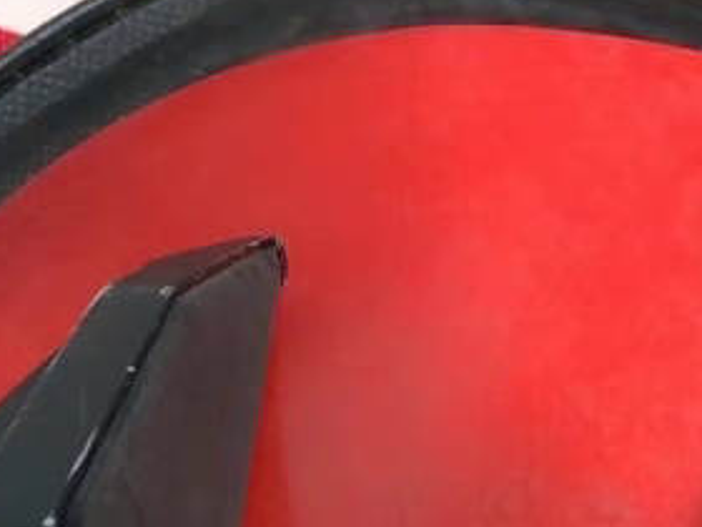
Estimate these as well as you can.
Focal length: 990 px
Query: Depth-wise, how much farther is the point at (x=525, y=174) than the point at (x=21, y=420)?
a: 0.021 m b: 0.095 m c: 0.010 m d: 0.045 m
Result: d
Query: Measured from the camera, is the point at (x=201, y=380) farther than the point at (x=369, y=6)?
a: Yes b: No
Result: b
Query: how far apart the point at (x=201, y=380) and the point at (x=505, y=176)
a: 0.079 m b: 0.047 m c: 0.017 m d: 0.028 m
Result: b
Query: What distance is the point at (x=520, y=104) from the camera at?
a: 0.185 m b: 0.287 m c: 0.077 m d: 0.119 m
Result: d
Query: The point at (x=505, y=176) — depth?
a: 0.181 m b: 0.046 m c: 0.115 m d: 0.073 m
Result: c
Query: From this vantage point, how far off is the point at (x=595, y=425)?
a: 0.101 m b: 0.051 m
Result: a
